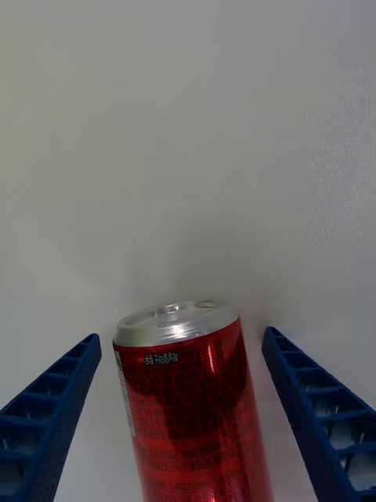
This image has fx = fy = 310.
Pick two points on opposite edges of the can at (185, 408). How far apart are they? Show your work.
Actual span: about 4.7 cm
Edges: (127, 420), (253, 396)
Span in the image = sqrt((253 - 127)^2 + (420 - 396)^2) = 128 px
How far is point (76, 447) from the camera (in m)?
0.187
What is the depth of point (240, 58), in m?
0.132
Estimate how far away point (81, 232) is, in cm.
17.3
